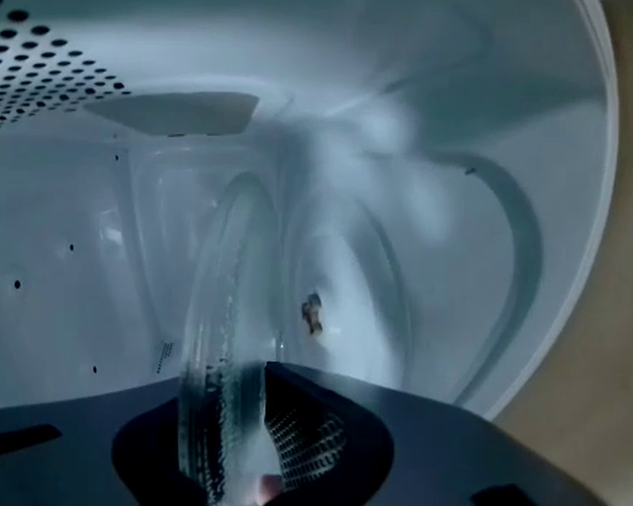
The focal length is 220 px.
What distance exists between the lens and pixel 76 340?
11.8 cm

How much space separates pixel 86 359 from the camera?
12.6cm

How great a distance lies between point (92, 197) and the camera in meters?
0.14

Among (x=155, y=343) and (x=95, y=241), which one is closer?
(x=95, y=241)

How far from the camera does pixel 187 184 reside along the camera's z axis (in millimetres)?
228

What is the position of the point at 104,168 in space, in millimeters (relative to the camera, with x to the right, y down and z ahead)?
(-210, -91, 150)

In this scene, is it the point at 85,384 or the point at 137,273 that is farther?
the point at 137,273

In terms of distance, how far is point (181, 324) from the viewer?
10.97 inches

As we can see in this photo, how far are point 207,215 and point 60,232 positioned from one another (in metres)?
0.17

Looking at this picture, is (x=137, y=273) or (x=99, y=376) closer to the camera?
(x=99, y=376)

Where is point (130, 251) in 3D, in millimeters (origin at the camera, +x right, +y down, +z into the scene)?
(-228, -3, 211)

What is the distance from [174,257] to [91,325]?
135 mm

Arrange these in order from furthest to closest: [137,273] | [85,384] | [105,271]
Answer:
[137,273] > [105,271] > [85,384]

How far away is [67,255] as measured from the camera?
11.7 centimetres

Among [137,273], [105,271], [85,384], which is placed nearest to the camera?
[85,384]

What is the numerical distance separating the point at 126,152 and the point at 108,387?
0.27m

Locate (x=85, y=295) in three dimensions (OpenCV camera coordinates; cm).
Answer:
(-22.4, 4.3, 14.0)

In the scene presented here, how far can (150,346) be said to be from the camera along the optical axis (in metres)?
0.25

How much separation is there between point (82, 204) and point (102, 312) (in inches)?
4.80

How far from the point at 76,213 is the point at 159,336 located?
21.9 centimetres

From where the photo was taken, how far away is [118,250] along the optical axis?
192 mm

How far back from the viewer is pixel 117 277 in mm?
192

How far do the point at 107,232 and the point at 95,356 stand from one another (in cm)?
13.7
